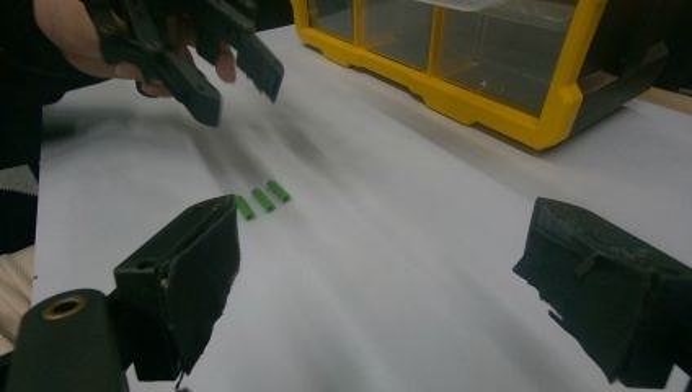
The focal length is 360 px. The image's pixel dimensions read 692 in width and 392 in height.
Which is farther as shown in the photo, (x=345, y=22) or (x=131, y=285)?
(x=345, y=22)

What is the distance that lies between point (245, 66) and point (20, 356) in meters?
0.211

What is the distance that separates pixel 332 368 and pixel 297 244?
79 mm

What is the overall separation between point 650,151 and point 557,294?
27.7cm

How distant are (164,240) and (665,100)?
440 mm

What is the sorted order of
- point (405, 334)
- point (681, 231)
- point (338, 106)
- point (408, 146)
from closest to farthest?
point (405, 334)
point (681, 231)
point (408, 146)
point (338, 106)

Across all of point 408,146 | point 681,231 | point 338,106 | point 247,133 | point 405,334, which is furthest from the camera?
point 338,106

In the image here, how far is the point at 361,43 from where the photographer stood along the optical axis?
0.413 metres

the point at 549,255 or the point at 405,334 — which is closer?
the point at 549,255

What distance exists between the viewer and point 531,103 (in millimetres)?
268

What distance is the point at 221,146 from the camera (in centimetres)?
31.2

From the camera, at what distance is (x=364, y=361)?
0.160 metres

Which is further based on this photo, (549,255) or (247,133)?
(247,133)

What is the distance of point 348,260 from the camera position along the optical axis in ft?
0.674

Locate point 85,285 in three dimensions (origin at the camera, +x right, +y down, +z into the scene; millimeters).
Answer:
(-150, 52, 204)

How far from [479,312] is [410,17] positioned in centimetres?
27.9

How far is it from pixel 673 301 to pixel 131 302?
9.1 cm

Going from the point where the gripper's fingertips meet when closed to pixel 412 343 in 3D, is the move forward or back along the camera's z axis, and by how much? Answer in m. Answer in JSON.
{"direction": "forward", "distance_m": 0.053}

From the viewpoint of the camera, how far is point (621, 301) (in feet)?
0.210

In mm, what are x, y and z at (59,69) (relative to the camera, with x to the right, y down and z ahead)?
(-235, -103, 289)

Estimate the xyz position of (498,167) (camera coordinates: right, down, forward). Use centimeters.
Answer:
(11.5, -2.1, 26.6)

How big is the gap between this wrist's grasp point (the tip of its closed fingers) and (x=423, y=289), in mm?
92

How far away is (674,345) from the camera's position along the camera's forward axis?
6.1 cm

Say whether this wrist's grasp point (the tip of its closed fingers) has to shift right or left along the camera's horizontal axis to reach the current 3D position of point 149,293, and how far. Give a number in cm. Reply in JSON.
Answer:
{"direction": "left", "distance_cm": 4.2}

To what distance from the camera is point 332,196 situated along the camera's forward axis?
0.819 feet

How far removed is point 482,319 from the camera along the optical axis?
17.2cm

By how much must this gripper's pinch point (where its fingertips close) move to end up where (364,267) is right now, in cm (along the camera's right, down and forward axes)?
(0.2, 3.4, 8.9)
